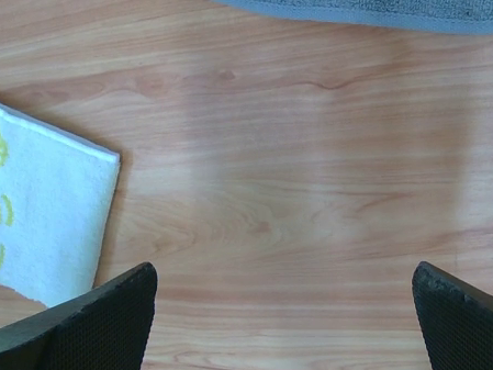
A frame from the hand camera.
is the small printed towel @ [27, 189] left of the jaws yes
In the direction the gripper is pointing, how far off is the small printed towel @ [27, 189] in inches? Number only. 4.5
